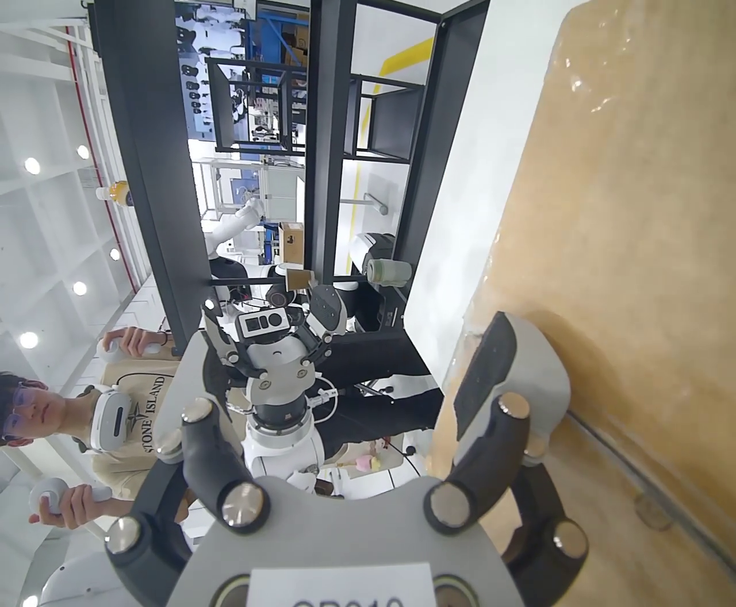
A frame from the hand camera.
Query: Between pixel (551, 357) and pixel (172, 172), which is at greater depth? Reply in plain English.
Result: Of pixel (551, 357) and pixel (172, 172), the camera is farther from pixel (172, 172).
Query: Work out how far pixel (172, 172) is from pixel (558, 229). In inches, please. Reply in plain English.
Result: The distance separating pixel (172, 172) and pixel (558, 229) is roughly 26.9in.
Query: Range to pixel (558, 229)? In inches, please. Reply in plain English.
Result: The estimated depth of pixel (558, 229) from the camera is 3.4in.
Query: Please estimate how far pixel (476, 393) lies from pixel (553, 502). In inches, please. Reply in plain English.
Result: As the crow flies, pixel (476, 393) to pixel (553, 502) is 1.3in.
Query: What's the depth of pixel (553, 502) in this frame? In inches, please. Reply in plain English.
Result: Looking through the camera, pixel (553, 502) is about 2.7in away.
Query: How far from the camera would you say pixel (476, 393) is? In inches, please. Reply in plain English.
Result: The camera depth at pixel (476, 393) is 3.2in.
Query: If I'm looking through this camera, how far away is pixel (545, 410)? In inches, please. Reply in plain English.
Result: The range from the camera to pixel (545, 410) is 2.9in.
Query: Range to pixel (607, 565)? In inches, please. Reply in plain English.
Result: The distance from the camera to pixel (607, 565) is 3.1in.
